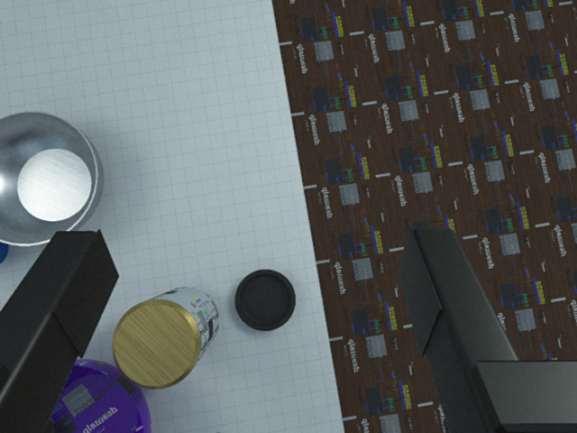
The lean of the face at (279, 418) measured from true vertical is 90 degrees.
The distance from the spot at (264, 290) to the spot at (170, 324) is 13 centimetres.
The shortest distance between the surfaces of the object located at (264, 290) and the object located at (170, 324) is 2 centimetres.
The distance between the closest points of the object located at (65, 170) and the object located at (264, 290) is 17 centimetres.
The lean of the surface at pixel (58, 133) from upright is 42 degrees.
